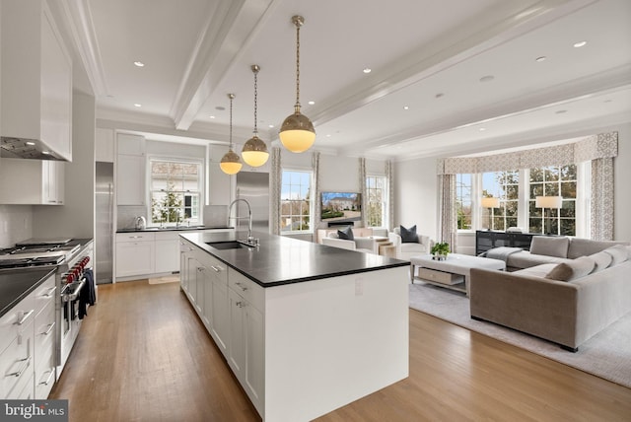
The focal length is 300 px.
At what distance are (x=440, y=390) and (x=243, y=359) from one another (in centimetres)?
147

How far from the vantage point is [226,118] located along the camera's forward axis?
571 centimetres

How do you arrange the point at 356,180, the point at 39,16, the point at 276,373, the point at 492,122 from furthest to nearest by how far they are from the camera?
the point at 356,180
the point at 492,122
the point at 39,16
the point at 276,373

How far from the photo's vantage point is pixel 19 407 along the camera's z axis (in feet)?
4.53

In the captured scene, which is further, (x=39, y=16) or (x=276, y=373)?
(x=39, y=16)

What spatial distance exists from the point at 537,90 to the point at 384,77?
230 centimetres

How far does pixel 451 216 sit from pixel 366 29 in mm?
6188

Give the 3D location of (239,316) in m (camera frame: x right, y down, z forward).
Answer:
(-0.55, 0.76, 2.13)

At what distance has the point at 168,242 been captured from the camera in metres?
5.62

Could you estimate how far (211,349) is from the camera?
9.20 ft

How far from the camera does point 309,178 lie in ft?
26.0

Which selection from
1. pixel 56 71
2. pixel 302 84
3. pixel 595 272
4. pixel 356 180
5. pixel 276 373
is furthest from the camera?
pixel 356 180

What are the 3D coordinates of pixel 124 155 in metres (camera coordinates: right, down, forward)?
(-3.49, -1.02, 5.41)

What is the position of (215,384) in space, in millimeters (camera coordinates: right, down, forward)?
(-767, 1326, 2268)

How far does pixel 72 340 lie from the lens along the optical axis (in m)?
2.68

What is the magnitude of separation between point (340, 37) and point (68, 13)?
2.37 m

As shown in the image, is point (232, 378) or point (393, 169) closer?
point (232, 378)

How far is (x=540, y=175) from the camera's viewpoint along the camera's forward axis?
6680mm

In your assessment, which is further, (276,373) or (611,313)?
(611,313)

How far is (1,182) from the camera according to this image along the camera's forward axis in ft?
9.30

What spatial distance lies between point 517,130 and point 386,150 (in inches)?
123

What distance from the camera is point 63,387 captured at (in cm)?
222

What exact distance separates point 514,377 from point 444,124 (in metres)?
4.53
